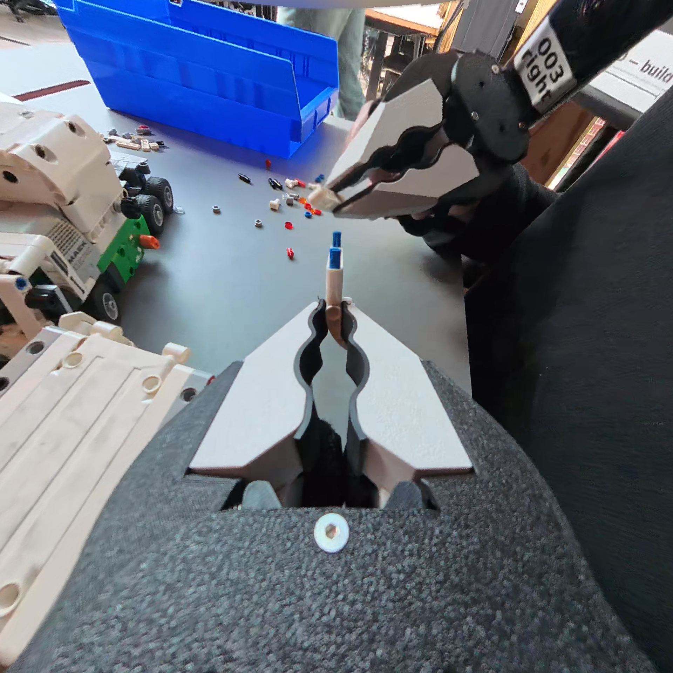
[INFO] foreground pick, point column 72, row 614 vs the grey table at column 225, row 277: point column 72, row 614
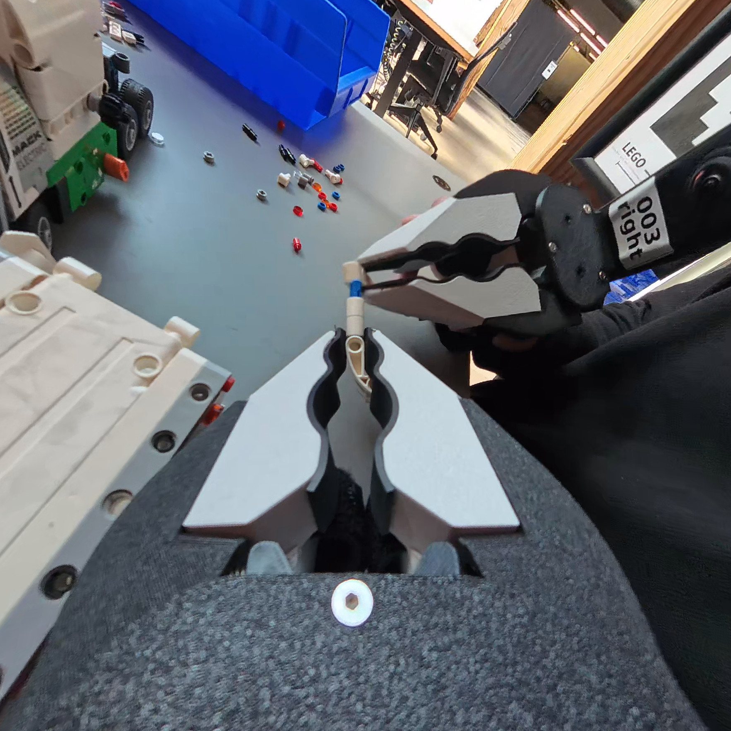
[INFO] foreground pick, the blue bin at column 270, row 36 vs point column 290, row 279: point column 290, row 279
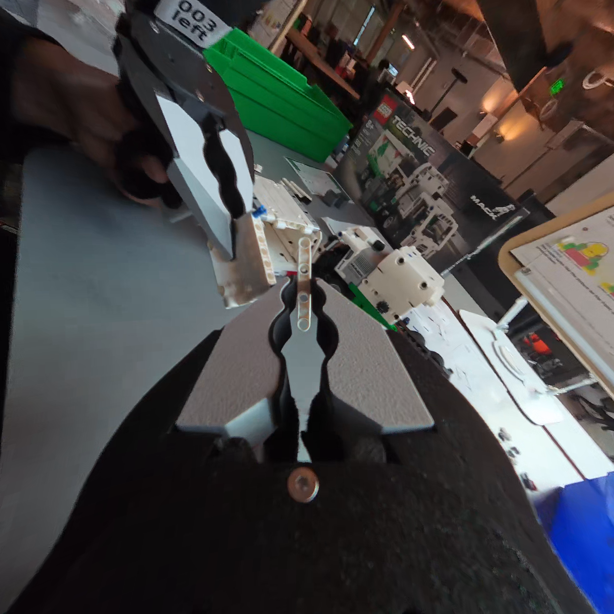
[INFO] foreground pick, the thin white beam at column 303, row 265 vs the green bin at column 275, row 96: thin white beam
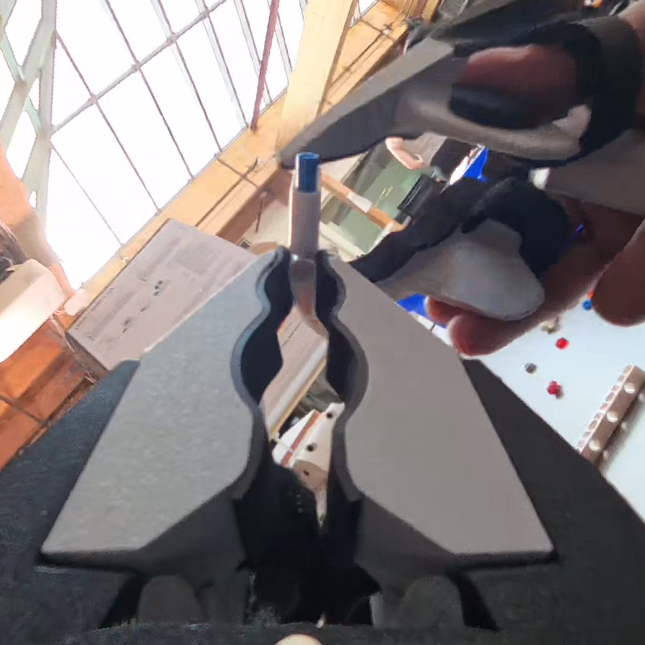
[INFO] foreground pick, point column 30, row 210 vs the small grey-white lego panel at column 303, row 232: small grey-white lego panel at column 303, row 232
